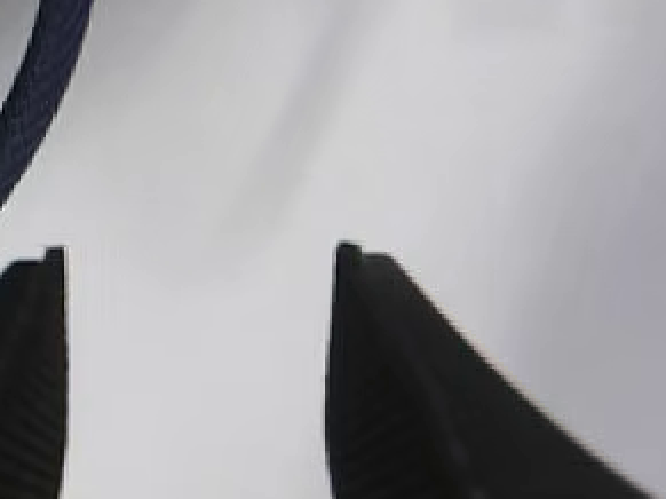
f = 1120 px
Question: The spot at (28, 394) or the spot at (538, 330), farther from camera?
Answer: the spot at (538, 330)

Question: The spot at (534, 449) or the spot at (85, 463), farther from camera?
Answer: the spot at (85, 463)

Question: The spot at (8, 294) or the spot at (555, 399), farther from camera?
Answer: the spot at (555, 399)

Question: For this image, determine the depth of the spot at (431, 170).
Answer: 14.1 inches

